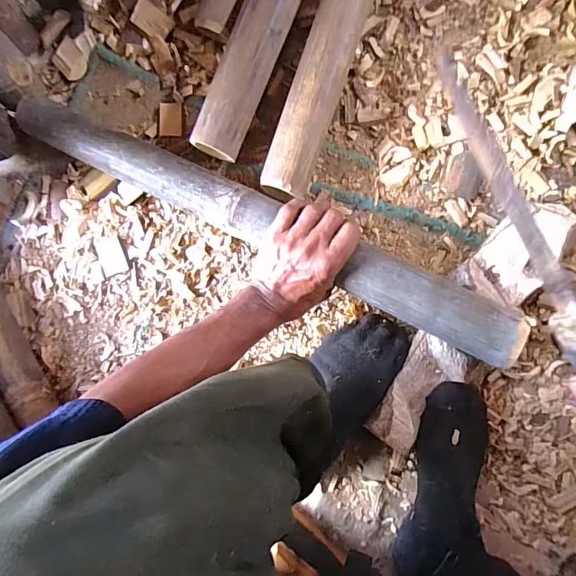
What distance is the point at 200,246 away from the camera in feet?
1.807

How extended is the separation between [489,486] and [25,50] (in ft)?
2.738

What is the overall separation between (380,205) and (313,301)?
16.4cm

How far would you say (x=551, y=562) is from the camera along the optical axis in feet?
1.587

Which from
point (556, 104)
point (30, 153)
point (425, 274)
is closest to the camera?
point (425, 274)

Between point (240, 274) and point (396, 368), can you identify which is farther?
point (240, 274)

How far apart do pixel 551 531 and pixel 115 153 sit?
69.9 centimetres

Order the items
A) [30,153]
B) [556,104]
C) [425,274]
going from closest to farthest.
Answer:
[425,274] → [556,104] → [30,153]

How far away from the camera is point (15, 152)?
0.576m

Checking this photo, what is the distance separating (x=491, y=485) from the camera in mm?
506

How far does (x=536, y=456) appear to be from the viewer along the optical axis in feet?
1.621

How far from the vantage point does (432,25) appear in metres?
0.521

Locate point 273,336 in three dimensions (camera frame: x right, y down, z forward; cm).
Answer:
(-1.9, 6.5, 54.6)

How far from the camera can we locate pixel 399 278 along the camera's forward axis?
43.3 centimetres

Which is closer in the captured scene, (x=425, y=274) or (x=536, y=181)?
(x=425, y=274)

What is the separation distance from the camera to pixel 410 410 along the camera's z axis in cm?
47.4

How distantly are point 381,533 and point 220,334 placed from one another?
0.344 m

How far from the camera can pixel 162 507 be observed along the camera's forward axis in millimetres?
144

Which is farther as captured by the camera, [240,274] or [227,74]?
[240,274]

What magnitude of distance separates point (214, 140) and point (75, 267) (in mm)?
272

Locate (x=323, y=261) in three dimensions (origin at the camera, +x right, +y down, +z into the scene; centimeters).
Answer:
(3.7, -2.7, 42.6)

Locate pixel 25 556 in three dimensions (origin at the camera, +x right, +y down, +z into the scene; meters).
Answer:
(-0.071, 0.073, 0.111)

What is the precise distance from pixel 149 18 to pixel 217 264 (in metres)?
0.338
